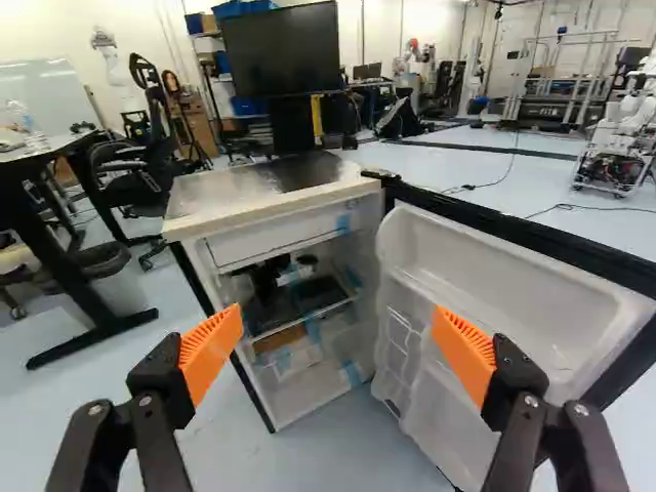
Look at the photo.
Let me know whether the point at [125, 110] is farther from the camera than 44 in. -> Yes
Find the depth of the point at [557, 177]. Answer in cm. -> 286.3 cm
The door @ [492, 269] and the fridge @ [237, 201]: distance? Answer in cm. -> 47.6 cm
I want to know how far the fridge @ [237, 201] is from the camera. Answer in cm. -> 48.4 cm
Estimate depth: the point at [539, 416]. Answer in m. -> 0.097 m
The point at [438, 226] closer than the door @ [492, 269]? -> No
